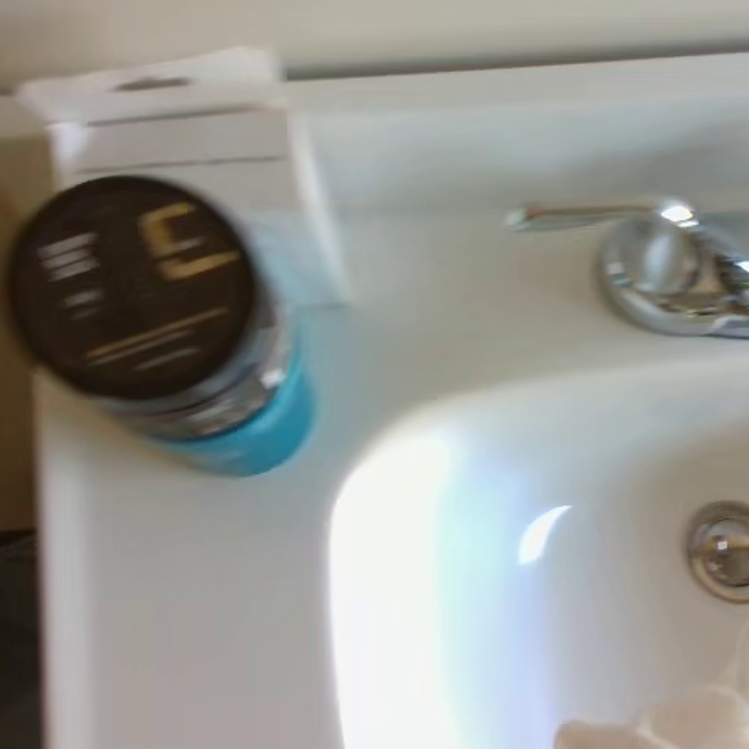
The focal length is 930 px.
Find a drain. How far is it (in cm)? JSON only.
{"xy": [734, 546], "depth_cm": 47.7}
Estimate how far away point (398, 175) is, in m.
0.369
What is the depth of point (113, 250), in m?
0.254
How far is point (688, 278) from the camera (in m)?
0.388
